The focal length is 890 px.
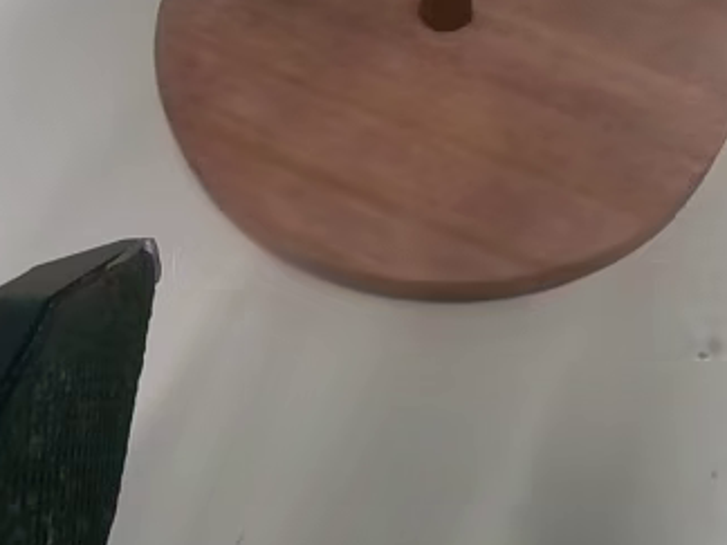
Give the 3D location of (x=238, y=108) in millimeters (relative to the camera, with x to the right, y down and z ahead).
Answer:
(-29, -38, 203)

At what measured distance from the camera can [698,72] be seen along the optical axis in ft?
0.643

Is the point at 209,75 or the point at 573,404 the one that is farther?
the point at 209,75

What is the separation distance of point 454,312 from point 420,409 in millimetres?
22

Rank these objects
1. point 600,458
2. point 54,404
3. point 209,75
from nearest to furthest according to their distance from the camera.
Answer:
point 54,404 → point 600,458 → point 209,75

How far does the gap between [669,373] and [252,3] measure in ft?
0.425

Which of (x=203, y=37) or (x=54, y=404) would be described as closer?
(x=54, y=404)

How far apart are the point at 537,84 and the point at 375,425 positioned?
3.31 inches

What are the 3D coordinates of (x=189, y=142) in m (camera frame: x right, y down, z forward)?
(-0.039, -0.030, 0.201)

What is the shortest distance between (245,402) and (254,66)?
7.8 cm

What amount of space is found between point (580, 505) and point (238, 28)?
13.2 cm

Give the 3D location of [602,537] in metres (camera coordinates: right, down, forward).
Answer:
(0.044, 0.049, 0.168)

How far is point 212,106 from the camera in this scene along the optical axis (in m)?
0.204

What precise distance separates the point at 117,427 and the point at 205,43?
0.459 ft

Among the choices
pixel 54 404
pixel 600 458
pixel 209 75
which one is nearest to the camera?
pixel 54 404

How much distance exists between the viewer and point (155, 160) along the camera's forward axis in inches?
8.34

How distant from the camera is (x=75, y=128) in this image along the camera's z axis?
218 mm

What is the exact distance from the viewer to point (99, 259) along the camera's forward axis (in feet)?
0.297

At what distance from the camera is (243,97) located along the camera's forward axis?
0.204 metres

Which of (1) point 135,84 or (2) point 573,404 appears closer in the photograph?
(2) point 573,404

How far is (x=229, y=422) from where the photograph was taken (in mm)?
185

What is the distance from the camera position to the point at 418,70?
20.2 cm

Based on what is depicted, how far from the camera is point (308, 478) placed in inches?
7.02
